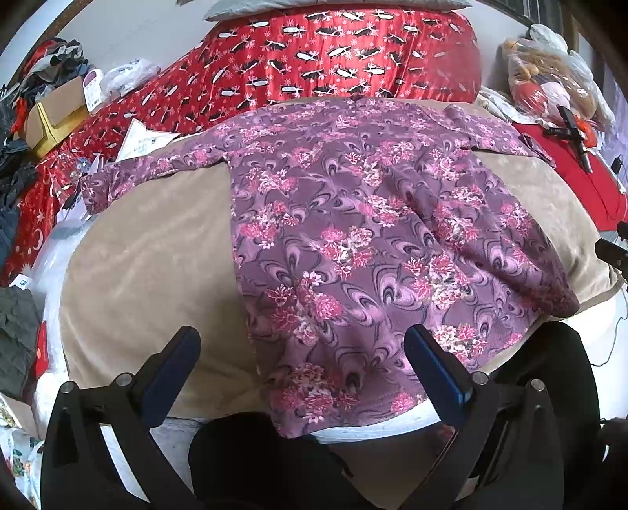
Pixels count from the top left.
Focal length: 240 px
Input: Point to a red quilt, then give the depth in centimetres. (Use not visible if it's out of view.)
Output: (333, 51), 42.8 centimetres
Input: Give a pixel on the tan blanket, and its distance along the optical axis in centimetres. (Use not visible if it's out of view.)
Output: (148, 250), 26.6 centimetres
Input: Need the farther of the surface at (427, 152) and the surface at (402, 386) from the camera.
Output: The surface at (427, 152).
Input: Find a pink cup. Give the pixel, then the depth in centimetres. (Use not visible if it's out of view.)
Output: not visible
Input: How much is the distance from the surface at (331, 107) to the surface at (330, 148)?
Output: 19.2 centimetres.
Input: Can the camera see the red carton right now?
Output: No.
